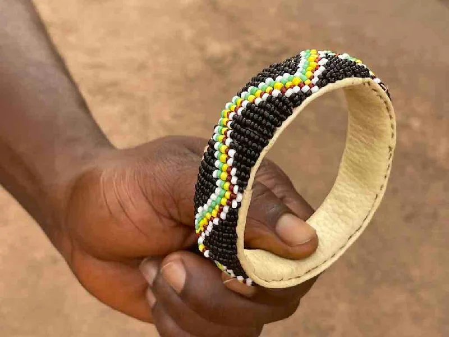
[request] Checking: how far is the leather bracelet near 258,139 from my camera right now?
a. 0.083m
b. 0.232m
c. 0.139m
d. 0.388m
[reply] b
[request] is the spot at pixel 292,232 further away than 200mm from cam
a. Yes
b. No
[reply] a
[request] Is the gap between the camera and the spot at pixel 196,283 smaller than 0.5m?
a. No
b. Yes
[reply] b
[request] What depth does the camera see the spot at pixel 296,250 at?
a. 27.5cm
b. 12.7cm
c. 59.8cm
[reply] a
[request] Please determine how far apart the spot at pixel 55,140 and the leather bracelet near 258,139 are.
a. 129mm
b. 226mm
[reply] a
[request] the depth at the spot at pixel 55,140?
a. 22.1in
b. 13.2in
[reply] b
